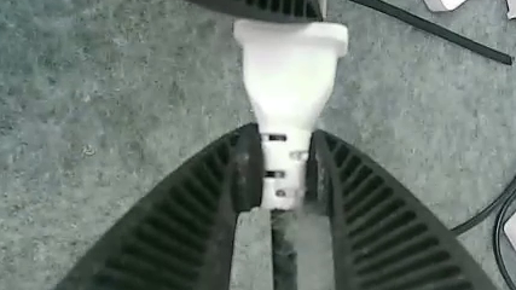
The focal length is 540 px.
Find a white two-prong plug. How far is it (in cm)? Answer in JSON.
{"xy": [290, 71], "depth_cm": 13.7}
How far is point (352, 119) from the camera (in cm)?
28.1
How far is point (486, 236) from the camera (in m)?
0.309
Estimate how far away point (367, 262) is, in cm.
9.2
